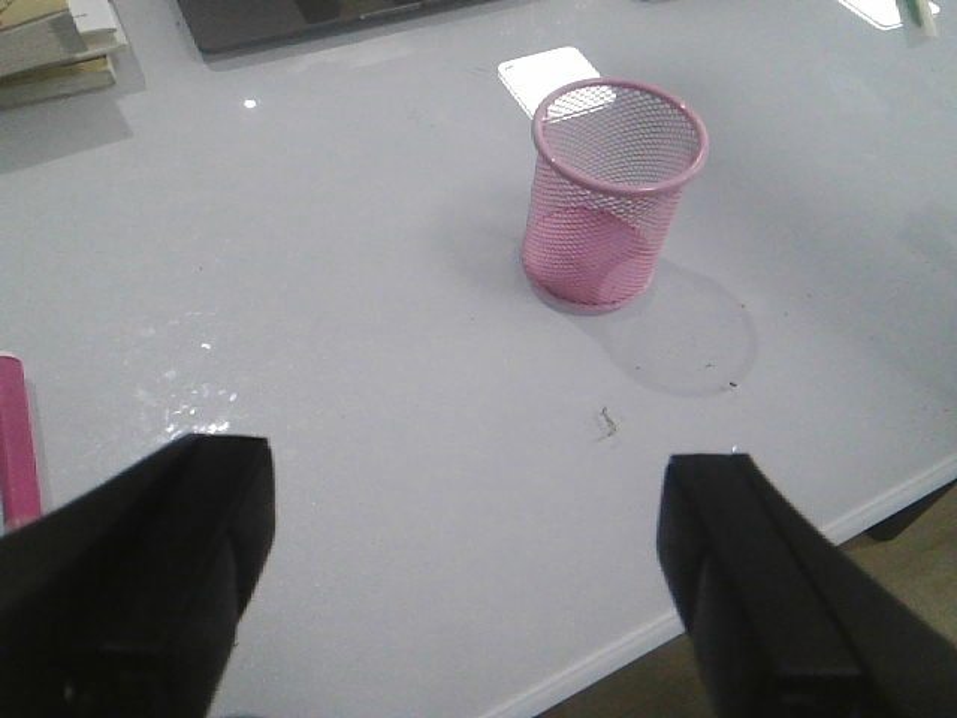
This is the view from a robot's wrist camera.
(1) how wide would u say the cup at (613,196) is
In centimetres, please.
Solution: 7.7 cm
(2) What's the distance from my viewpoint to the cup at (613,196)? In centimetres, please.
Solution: 35.4 cm
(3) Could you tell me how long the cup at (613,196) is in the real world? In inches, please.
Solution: 5.0 in
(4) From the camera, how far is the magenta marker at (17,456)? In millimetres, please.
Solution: 352 mm
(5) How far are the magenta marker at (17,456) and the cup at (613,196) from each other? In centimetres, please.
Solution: 31.1 cm
